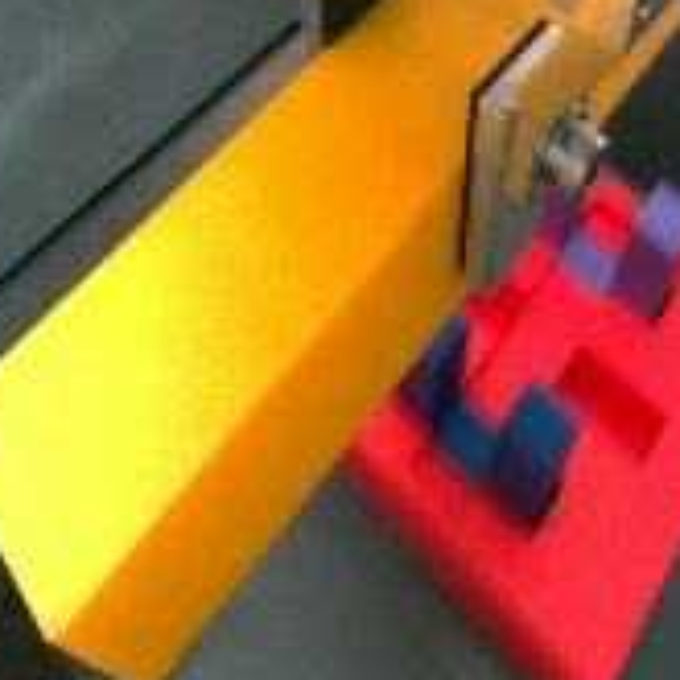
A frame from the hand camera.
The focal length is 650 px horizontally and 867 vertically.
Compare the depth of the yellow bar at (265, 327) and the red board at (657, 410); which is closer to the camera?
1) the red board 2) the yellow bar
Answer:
2
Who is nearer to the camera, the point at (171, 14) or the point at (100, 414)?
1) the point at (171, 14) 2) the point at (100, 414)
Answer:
2
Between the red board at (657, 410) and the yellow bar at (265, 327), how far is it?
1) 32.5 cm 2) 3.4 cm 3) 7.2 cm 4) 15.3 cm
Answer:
1
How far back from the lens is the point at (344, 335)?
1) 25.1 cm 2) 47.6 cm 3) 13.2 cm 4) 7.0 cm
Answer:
3
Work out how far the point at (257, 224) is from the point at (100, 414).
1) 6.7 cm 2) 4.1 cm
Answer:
2
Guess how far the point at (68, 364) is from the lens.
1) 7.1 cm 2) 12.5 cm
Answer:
2
